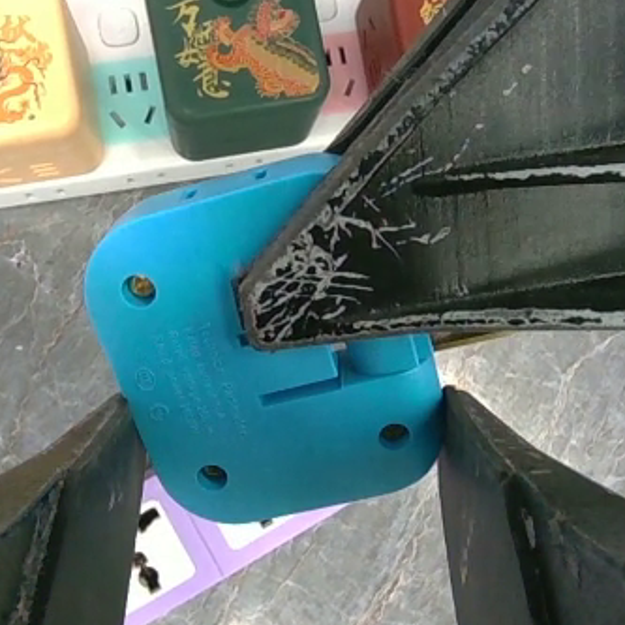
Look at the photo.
Project the centers of the white power strip at pixel <107, 14> and the blue two-prong plug at pixel <252, 436> onto the image's horizontal axis. Which end of the resulting interval, right or left, comes from the white power strip at pixel <107, 14>?
A. right
B. left
=> B
If you removed whichever of the white power strip at pixel <107, 14> or the blue two-prong plug at pixel <252, 436> is further right in the image, which would remain?
A. the white power strip
B. the blue two-prong plug
=> A
If the two objects were actually the same size, which would look bigger in the image, the white power strip at pixel <107, 14> or the blue two-prong plug at pixel <252, 436>?
A. the blue two-prong plug
B. the white power strip
=> A
Trimming the picture strip by strip from its top, does the blue two-prong plug at pixel <252, 436> survive longer than the white power strip at pixel <107, 14>?
A. no
B. yes
=> B
